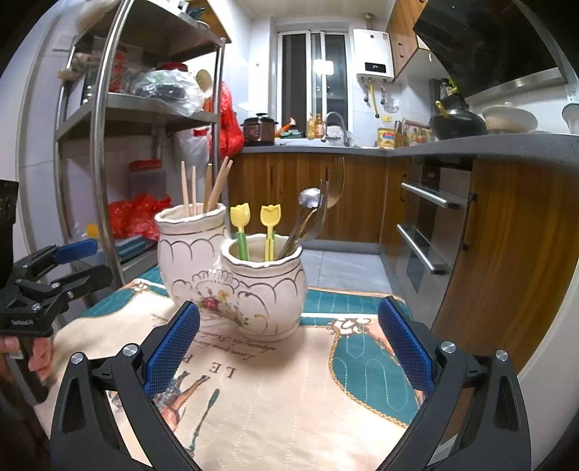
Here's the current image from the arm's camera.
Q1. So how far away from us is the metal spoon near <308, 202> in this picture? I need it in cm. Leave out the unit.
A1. 22.4

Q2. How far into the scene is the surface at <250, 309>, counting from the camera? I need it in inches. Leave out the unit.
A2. 7.8

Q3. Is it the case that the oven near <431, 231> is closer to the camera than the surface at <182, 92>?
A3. no

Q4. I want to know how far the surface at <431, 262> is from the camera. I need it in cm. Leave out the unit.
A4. 66.7

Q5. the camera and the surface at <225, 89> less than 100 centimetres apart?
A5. no

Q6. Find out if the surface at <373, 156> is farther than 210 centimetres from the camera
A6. no

